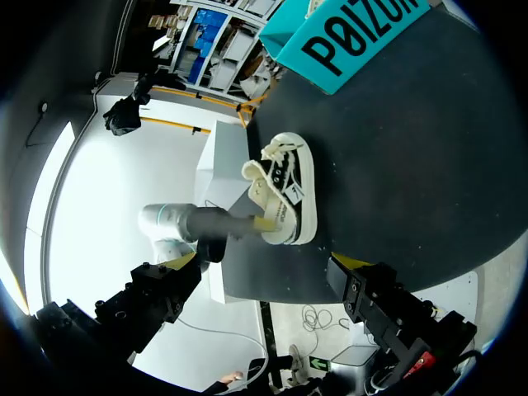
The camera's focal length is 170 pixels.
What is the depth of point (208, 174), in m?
0.918
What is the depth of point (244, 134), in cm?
69.8
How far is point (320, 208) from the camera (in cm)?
32.6
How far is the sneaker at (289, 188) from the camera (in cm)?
35.0
